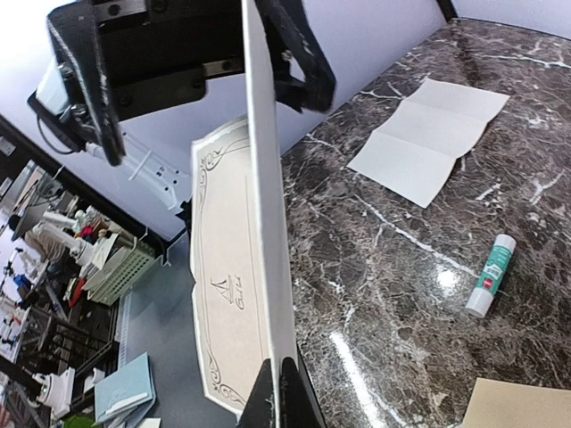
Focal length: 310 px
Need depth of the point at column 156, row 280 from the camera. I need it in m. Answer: 0.738m
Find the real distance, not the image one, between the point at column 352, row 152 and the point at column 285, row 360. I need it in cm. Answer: 49.7cm
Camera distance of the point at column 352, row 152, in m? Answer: 0.538m
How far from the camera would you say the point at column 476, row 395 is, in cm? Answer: 21.0cm
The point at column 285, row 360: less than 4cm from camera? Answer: nope
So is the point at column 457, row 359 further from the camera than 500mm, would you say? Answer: nope
